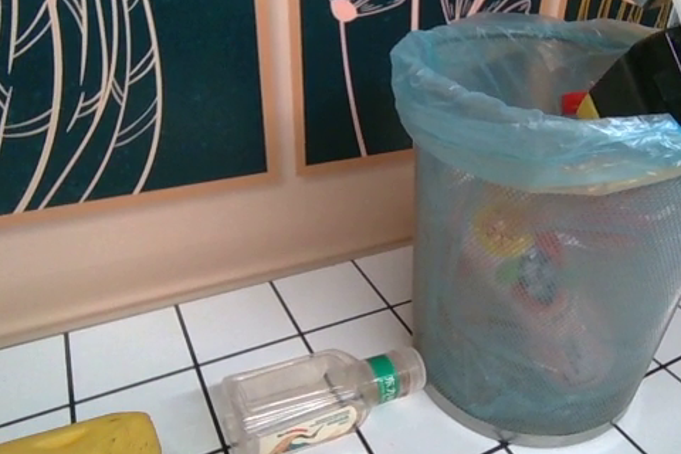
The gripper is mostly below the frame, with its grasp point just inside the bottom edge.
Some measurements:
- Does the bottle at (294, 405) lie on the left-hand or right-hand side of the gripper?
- Left!
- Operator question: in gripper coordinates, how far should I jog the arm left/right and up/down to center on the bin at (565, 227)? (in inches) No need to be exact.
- Move the gripper 3 inches right and 3 inches down.
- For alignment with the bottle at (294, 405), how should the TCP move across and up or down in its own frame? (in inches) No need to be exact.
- Go 4 inches left and 9 inches down.
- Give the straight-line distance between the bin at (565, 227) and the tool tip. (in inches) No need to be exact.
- Looks like 10 inches.
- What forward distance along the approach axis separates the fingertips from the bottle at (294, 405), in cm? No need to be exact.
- I'd say 24 centimeters.
